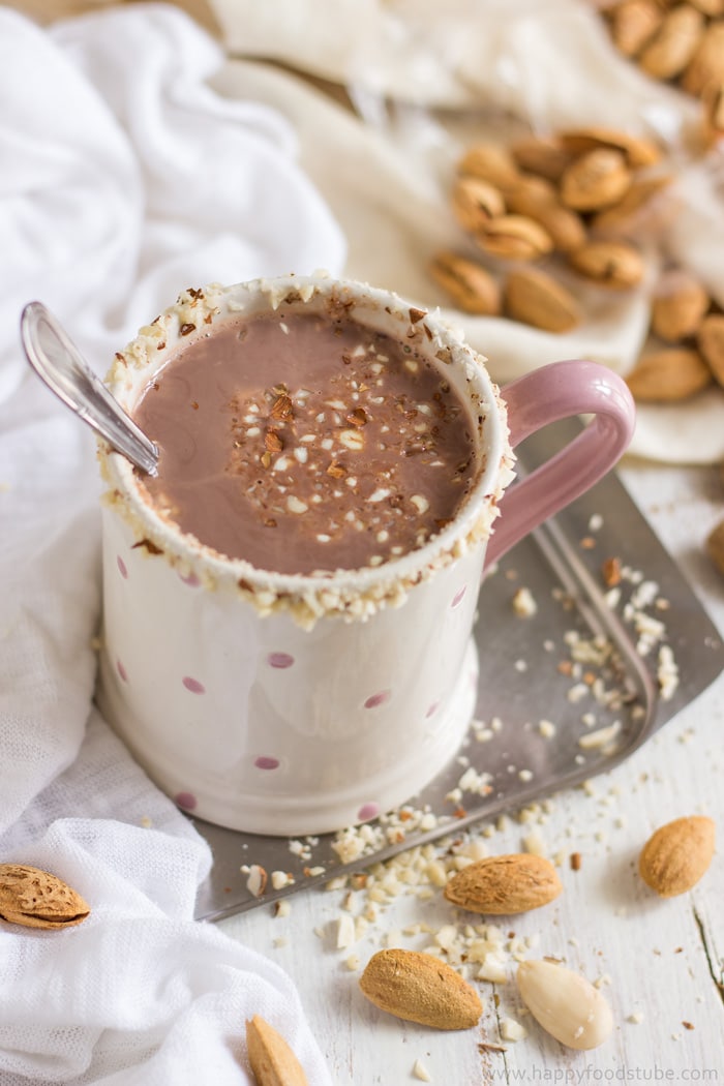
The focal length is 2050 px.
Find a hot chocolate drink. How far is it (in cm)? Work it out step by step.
Location: (306, 443)
Endpoints: (137, 420), (476, 465)
Apparent span = √((476 − 137)² + (465 − 420)²) = 342 px
Actual span ≈ 6.8 cm
Depth = focal length × actual span / apparent span = 2050 × 6.8 / 342 = 40.8 cm
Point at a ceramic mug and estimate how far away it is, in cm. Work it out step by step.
Location: (342, 636)
Endpoints: (169, 793), (554, 363)
Apparent span = √((554 − 169)² + (793 − 363)²) = 577 px
Actual span ≈ 11.7 cm
Depth = focal length × actual span / apparent span = 2050 × 11.7 / 577 = 41.6 cm
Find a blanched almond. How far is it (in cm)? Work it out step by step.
Location: (565, 1003)
Endpoints: (520, 964), (606, 1039)
Apparent span = √((606 − 520)² + (1039 − 964)²) = 114 px
Actual span ≈ 2.4 cm
Depth = focal length × actual span / apparent span = 2050 × 2.4 / 114 = 43.2 cm
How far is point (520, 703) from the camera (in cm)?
47.4
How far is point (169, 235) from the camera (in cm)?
53.2
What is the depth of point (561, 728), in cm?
47.0
